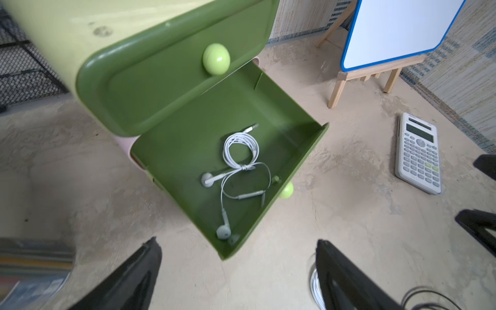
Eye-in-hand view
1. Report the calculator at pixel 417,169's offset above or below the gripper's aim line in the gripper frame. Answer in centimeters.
Down by 9.6 cm
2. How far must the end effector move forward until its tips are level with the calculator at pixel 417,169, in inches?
8.8 in
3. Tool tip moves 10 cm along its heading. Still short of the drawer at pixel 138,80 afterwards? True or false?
False
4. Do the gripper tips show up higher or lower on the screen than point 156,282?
Higher
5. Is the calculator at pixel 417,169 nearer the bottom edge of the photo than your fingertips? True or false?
False
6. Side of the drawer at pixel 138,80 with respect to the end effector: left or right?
Left
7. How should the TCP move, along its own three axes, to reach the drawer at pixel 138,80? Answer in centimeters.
Left by 6.5 cm, up by 7.5 cm and forward by 5.7 cm
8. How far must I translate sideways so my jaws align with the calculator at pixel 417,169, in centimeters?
Right by 34.8 cm
